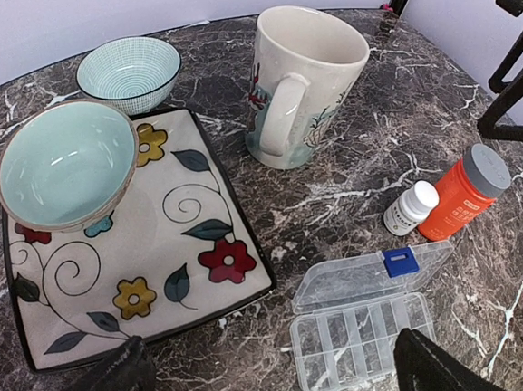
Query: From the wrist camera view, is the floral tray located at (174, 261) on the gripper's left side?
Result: Yes.
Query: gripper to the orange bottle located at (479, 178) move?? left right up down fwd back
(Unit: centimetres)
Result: Right 17.6 centimetres, up 0.4 centimetres and forward 14.7 centimetres.
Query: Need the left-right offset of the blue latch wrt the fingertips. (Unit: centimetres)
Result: Right 8.5 centimetres.
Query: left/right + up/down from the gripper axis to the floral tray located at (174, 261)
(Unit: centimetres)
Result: Left 7.8 centimetres and down 6.1 centimetres.
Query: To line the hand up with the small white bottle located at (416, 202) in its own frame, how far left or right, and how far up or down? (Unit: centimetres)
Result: Right 12.9 centimetres and down 2.8 centimetres.
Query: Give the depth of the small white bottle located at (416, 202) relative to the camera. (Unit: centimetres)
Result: 25.8 centimetres.
